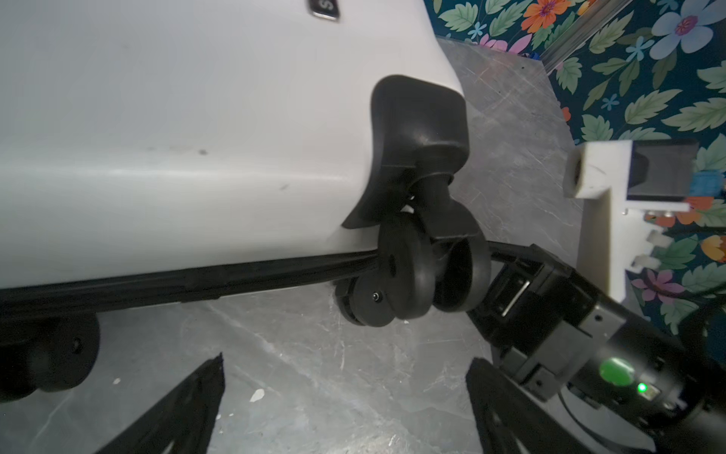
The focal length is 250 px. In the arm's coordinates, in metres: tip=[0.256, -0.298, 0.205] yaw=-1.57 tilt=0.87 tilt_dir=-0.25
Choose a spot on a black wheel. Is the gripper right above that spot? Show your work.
Black wheel: pixel (397, 271)
Where the gripper would land: (292, 349)
Offset right in the image: about 0.036 m
Offset up in the image: about 0.044 m
Image right, in the arm's axes = (cos(yaw), sin(yaw)) = (cos(-1.57), sin(-1.57)) = (0.001, -1.000)
Image up, in the arm's axes = (-sin(yaw), cos(yaw)) = (1.000, 0.001)
Move = offset right * image right + offset up * image up = 0.036 * (0.001, -1.000) + 0.044 * (1.000, 0.001) = (0.044, -0.036) m
New position = tip + move = (0.256, -0.298) + (0.044, -0.036) = (0.300, -0.334) m
Length of the move = sqrt(0.044^2 + (-0.036)^2) = 0.057 m
Lined up (within 0.02 m)? 0.057 >= 0.02, so no
